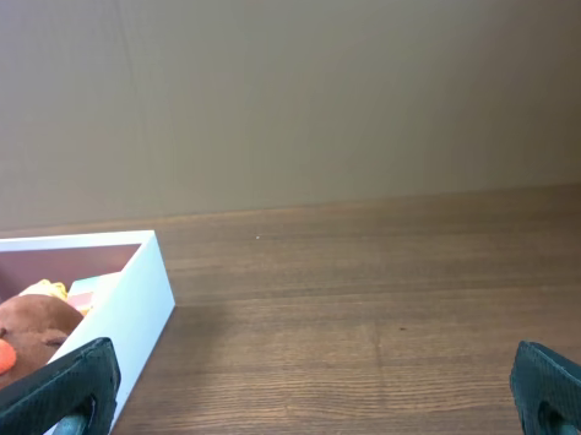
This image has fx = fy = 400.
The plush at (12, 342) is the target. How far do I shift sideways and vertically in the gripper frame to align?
8.9 inches left / 5.4 inches down
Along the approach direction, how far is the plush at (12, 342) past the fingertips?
approximately 5.9 inches
